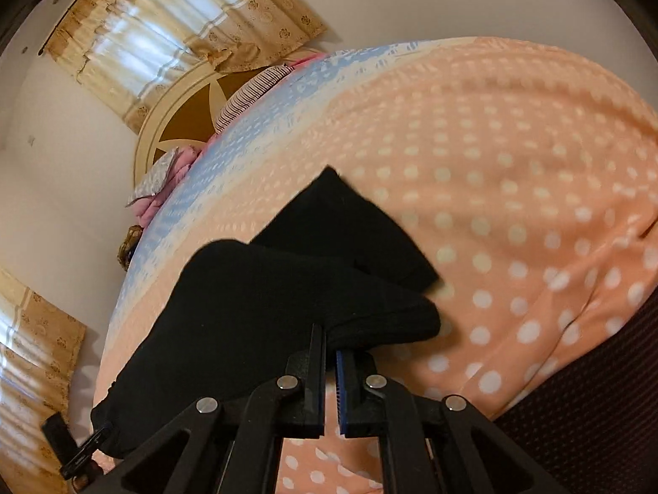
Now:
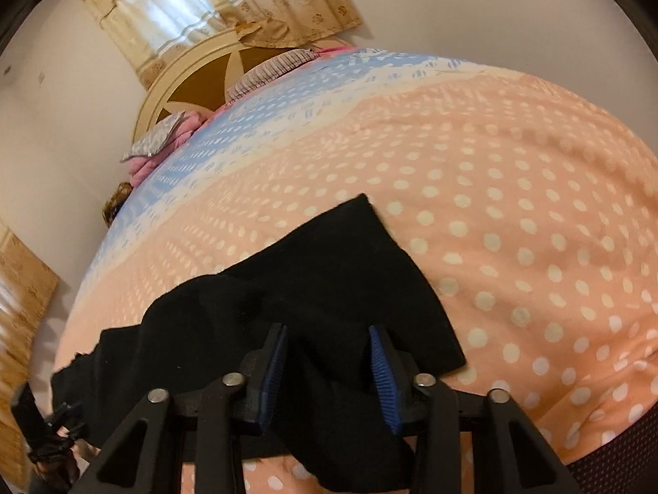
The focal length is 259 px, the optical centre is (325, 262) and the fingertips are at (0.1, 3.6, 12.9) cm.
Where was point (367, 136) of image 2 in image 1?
[336, 126]
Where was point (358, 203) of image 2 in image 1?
[325, 175]
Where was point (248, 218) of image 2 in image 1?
[247, 215]
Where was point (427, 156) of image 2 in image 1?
[382, 126]
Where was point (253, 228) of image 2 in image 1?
[252, 220]
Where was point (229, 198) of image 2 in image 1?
[231, 207]
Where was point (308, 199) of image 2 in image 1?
[292, 186]
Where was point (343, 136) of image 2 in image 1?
[318, 132]
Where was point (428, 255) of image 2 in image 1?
[389, 199]
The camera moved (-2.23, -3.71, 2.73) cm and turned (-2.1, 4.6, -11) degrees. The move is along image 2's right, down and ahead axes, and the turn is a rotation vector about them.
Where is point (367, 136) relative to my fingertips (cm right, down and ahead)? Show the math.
Same point in image 1: (336, 126)
Lens distortion: significant, but it mostly cancels in the depth
Corrected for the turn = (336, 126) rotated by (2.1, -4.6, 11) degrees = (342, 117)
Disparity in x = 342 - 367 = -25 px
Pixels from centre = 342 - 325 = 17 px
Depth = (focal length × move right - pixels from centre × move ahead) / disparity = (259 × (-2.23) - 17 × 2.73) / (-25) = (-577.57 - 46.41) / (-25) = -623.98 / (-25) = 25.0 cm
Right of the camera ≈ 4.5 cm
Down from the camera ≈ -13.3 cm
From the fingertips = (right, down, depth) - fingertips = (4.5, -13.3, 25.0) - (0.1, 3.6, 12.9) = (4.4, -16.9, 12.1) cm
Is that point where the fingertips would close? no
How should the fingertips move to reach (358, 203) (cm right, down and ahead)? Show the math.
Same point in image 1: (325, 175)
Lens distortion: small
Corrected for the turn = (325, 175) rotated by (2.1, -4.6, 11) degrees = (322, 164)
Disparity in y = 164 - 203 = -39 px
Pixels from centre = 164 - 262 = -98 px
Depth = (focal length × move down - pixels from centre × move ahead) / disparity = (259 × (-3.71) - (-98) × 2.73) / (-39) = (-960.89 - (-267.54)) / (-39) = -693.35 / (-39) = 17.8 cm
Right of the camera = (x - centre x) × depth / focal length = (358 - 325) × 17.8 / 259 = 2.3 cm
Down from the camera = (y - centre y) × depth / focal length = (203 - 262) × 17.8 / 259 = -4.1 cm
From the fingertips = (right, down, depth) - fingertips = (2.3, -4.1, 17.8) - (0.1, 3.6, 12.9) = (2.2, -7.7, 4.9) cm
Is that point where the fingertips would close? no
